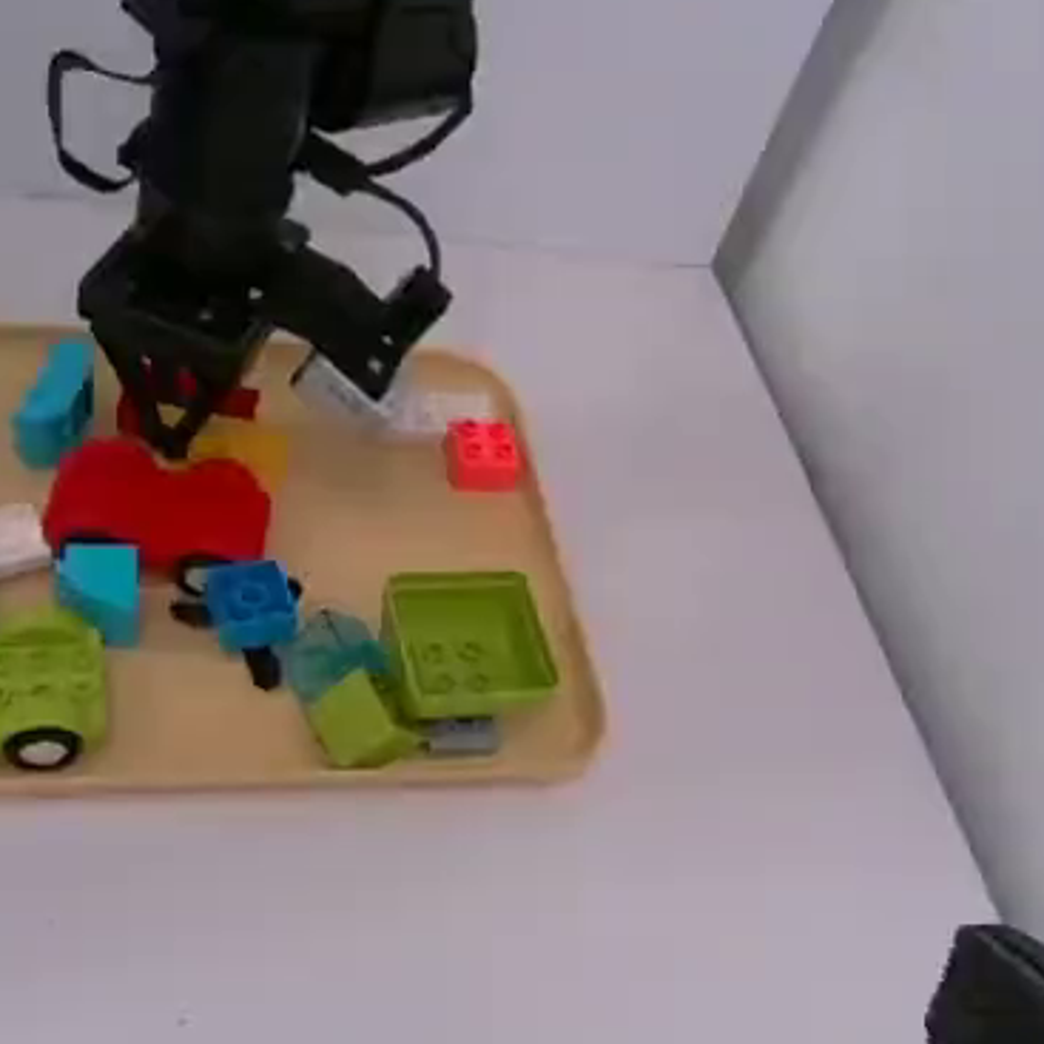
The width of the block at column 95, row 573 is 1.4 inches.
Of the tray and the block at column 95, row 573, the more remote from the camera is the tray.
